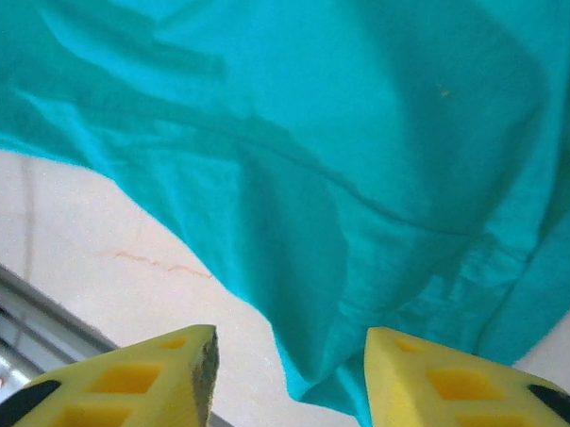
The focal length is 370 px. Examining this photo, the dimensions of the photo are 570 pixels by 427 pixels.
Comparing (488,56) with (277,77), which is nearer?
(488,56)

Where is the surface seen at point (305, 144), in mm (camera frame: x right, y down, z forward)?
(9, -32, 170)

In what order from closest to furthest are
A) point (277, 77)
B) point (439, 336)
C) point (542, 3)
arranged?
point (542, 3)
point (439, 336)
point (277, 77)

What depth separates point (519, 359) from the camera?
0.450ft

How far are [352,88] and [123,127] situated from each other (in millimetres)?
136

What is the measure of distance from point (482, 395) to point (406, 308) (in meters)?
0.090

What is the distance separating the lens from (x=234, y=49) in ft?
0.587

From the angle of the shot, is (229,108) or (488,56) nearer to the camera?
(488,56)

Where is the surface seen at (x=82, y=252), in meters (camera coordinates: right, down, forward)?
(-0.145, 0.028, 0.265)

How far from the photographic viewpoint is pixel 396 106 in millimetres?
145

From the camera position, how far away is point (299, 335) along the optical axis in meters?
0.174

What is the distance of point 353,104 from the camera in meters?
0.154

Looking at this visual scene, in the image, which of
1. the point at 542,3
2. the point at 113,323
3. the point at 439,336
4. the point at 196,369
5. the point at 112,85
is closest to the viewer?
the point at 196,369

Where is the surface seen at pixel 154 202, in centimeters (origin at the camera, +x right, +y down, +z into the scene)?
(-7.6, -0.7, 21.6)

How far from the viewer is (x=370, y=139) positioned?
15.1 centimetres

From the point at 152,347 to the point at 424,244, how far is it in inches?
4.30

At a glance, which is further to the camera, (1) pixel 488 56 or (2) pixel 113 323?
(2) pixel 113 323

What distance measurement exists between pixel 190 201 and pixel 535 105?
0.523ft

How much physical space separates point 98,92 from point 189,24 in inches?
2.92

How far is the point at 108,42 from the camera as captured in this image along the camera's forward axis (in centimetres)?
21.3

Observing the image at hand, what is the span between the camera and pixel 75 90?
0.227 metres

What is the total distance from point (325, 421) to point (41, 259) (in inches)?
9.81

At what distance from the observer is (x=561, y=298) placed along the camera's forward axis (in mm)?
128
